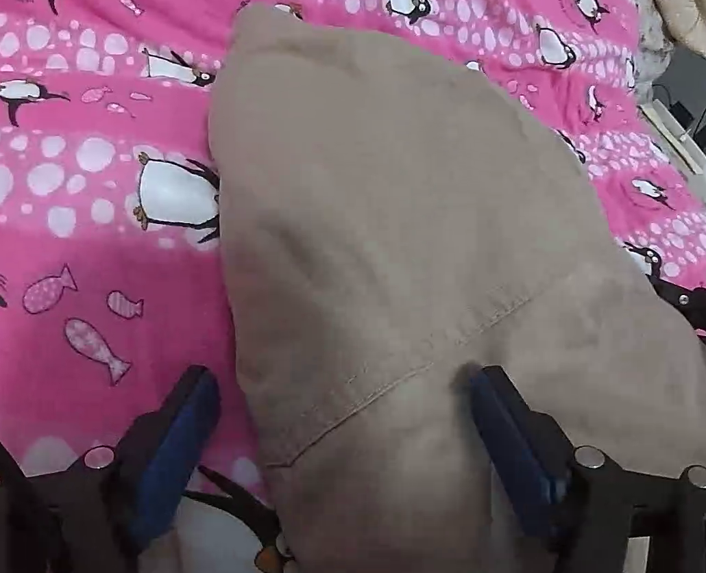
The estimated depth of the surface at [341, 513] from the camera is 9.0 cm.
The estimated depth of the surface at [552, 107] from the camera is 38.8 cm.
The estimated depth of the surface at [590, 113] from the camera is 40.2 cm.
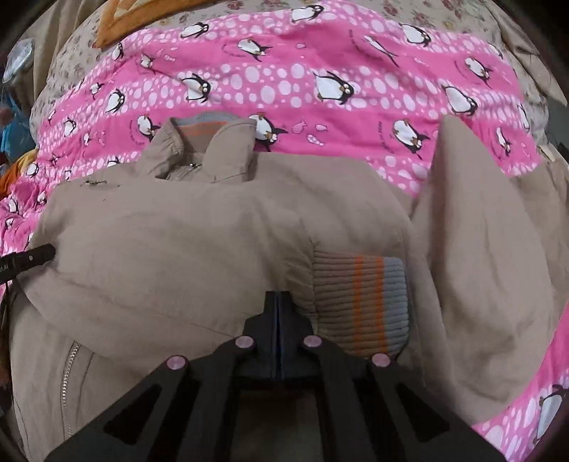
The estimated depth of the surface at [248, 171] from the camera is 20.1 cm.
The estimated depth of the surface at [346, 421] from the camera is 4.0 cm.
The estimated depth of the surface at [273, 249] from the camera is 11.6 cm.
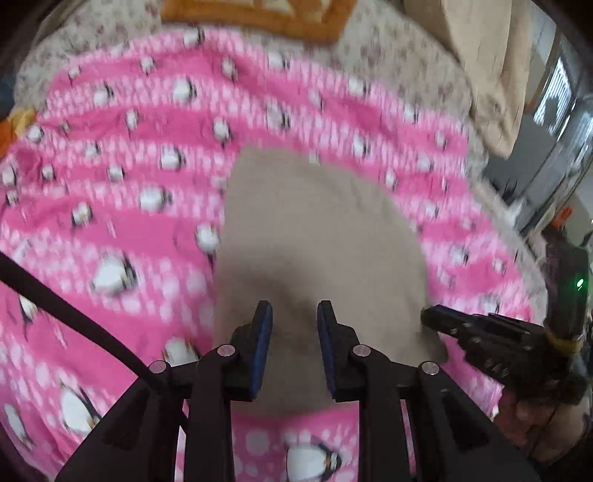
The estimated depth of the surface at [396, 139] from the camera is 43.1 cm.
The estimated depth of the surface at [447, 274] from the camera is 33.8 cm.
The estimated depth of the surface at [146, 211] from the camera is 23.3 cm.
